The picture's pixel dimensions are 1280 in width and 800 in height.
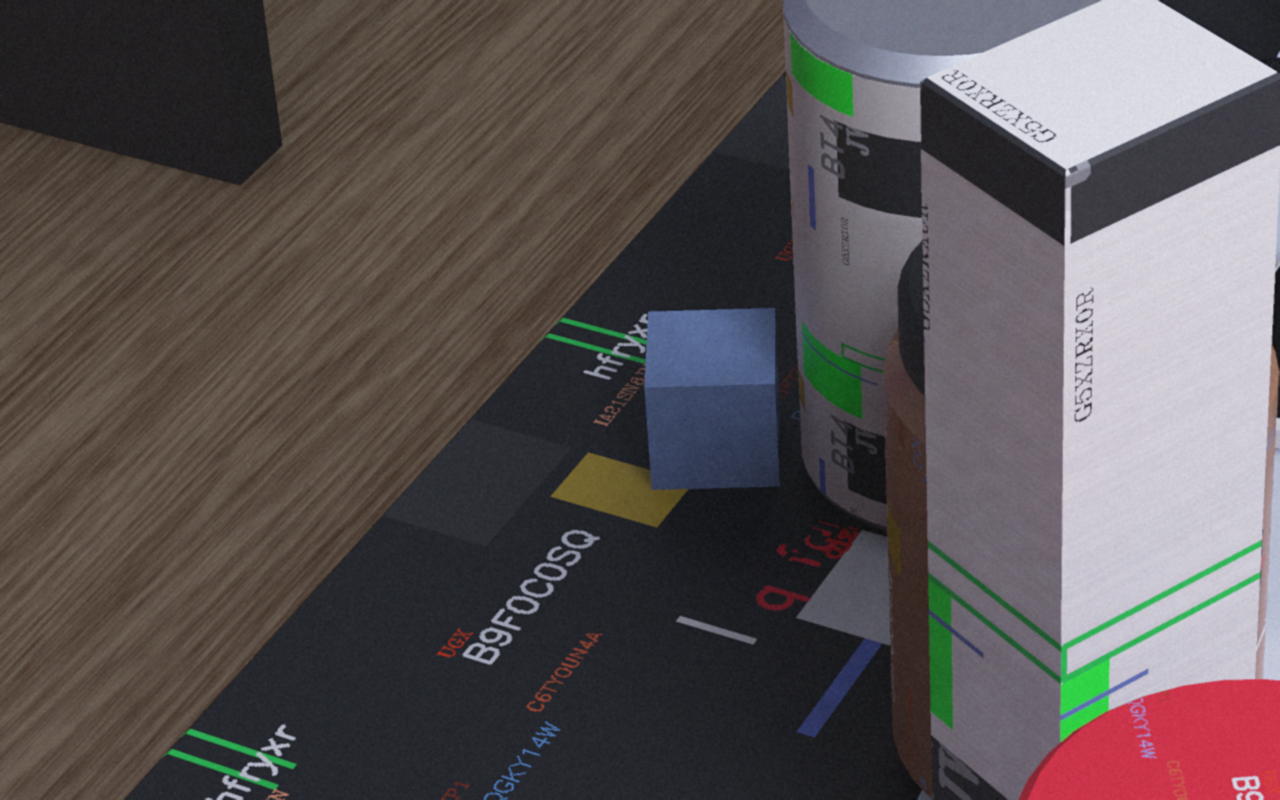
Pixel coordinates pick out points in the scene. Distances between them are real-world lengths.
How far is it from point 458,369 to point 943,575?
167.4 centimetres

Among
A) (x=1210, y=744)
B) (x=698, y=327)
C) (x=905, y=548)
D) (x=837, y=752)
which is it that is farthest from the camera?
(x=698, y=327)

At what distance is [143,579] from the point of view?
7.154ft

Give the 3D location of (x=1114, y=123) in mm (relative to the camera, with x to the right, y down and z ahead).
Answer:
(72, -42, 589)

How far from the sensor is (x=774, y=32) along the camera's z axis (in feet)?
8.57

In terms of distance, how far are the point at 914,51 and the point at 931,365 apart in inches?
5.52

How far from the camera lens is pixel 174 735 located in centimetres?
207.3

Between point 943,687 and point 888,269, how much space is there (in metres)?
0.14

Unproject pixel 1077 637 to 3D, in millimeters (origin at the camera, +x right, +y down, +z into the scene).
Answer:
(72, 39, 636)

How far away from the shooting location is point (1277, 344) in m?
0.87

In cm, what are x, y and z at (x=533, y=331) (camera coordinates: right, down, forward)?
(-6.5, -4.2, 235.0)

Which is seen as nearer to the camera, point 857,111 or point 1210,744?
point 1210,744

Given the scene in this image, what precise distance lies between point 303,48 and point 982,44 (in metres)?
1.90

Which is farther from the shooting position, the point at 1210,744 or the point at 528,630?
the point at 528,630

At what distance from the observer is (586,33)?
2.62m

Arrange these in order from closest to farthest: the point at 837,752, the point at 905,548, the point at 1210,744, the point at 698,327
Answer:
the point at 1210,744 < the point at 905,548 < the point at 837,752 < the point at 698,327

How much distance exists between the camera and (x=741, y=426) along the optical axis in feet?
2.76

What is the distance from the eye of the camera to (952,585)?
0.66 metres

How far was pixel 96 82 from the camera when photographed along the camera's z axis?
2.50 m

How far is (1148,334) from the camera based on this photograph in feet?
2.00

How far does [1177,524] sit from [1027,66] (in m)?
0.09

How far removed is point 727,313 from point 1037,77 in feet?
0.85

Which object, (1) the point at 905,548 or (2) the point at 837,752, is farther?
(2) the point at 837,752
